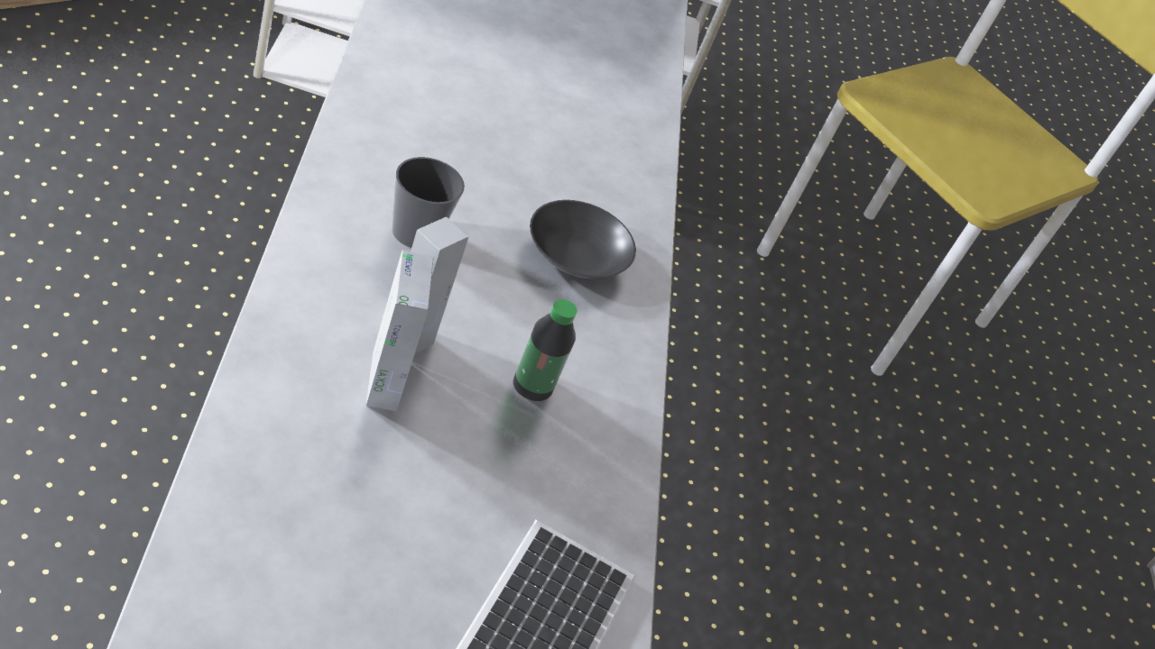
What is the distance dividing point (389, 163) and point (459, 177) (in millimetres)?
171

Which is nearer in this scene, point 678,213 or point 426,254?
point 426,254

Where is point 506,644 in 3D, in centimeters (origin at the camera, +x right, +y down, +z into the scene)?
(-7.4, 33.4, 139.6)

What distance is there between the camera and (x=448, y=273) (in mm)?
1579

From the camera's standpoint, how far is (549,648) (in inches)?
55.57

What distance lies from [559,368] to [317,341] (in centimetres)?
29.6

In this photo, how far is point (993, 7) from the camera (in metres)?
2.820

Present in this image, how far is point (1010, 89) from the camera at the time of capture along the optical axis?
3.899 m

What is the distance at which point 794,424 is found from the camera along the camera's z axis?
266.3 cm

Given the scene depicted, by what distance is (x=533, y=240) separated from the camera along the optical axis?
71.83 inches

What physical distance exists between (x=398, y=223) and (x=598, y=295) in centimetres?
29.0

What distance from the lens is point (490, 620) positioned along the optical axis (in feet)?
4.627

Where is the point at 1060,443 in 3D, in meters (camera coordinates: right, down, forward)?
(1.035, 0.254, 2.866)

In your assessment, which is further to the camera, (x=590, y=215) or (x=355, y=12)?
(x=355, y=12)

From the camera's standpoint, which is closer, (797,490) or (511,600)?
(511,600)

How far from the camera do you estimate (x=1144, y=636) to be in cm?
254.6

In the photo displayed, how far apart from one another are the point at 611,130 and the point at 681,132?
1163 mm
